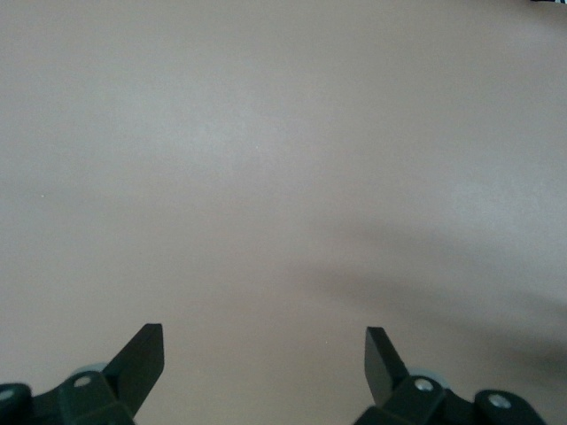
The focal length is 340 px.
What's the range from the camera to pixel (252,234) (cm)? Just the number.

57

